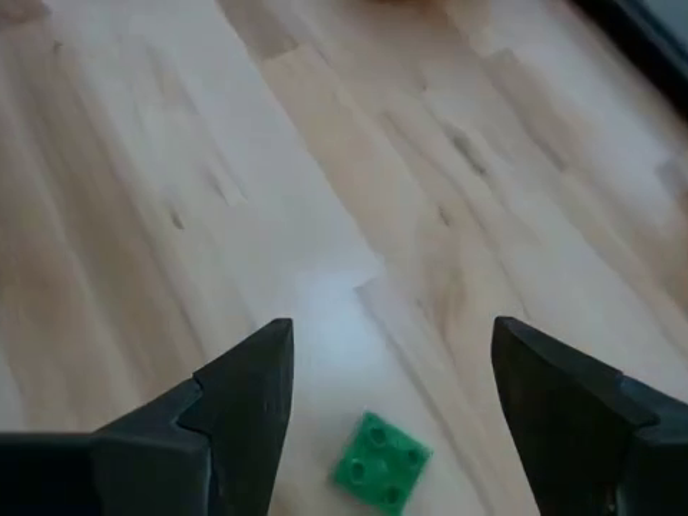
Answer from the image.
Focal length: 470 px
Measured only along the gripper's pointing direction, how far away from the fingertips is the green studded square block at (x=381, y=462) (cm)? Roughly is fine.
5 cm forward.
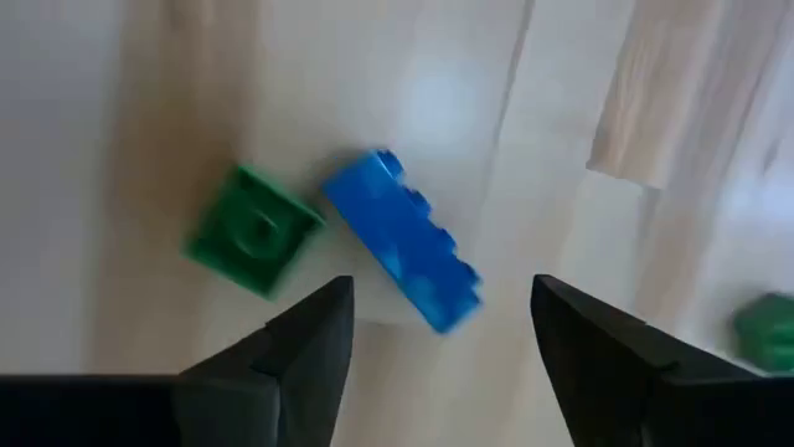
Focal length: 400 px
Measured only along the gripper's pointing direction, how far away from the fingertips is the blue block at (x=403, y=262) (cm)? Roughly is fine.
2 cm forward.
